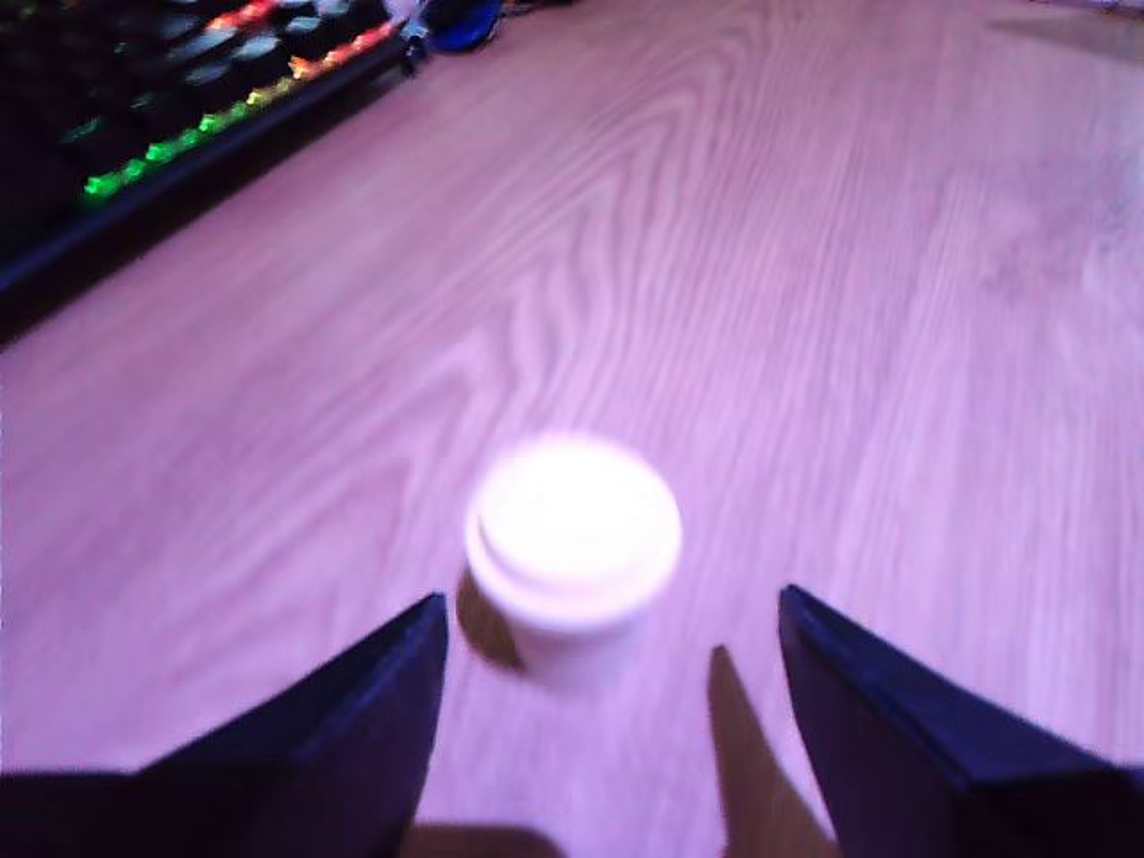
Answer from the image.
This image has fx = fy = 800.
1. How wide is the cup, so I know how far to open the claw in centimeters? Roughly is fine. Say it as you would aloud.
three centimetres
2. Find the depth of the cup. (Unit: centimeters) Roughly is fine. Say it as you would aloud.
thirteen centimetres
